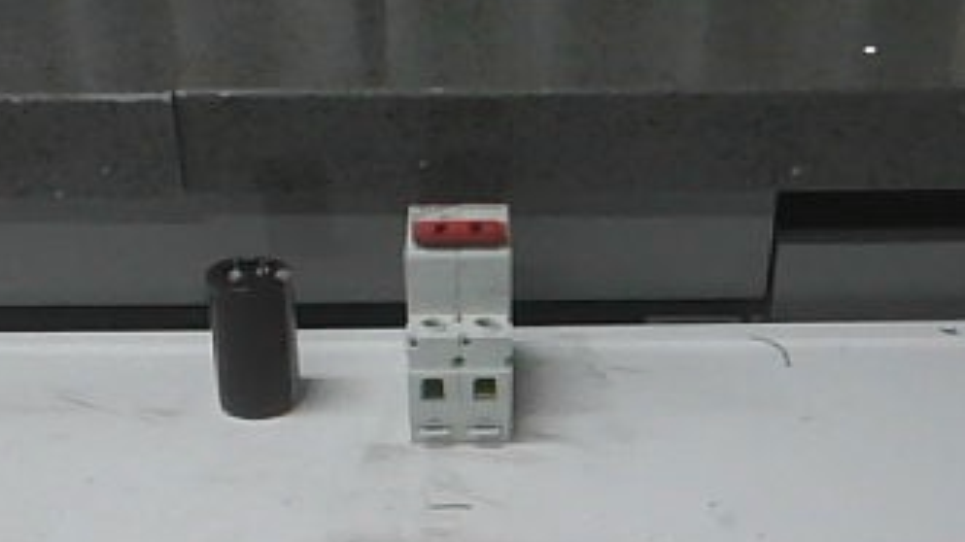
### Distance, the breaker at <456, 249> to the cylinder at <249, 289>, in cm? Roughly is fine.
7 centimetres

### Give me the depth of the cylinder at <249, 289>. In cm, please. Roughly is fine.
49 centimetres

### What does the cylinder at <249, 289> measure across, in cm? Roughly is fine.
3 centimetres

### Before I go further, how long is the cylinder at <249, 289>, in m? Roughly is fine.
0.06 metres

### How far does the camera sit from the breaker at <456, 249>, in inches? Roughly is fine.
19 inches

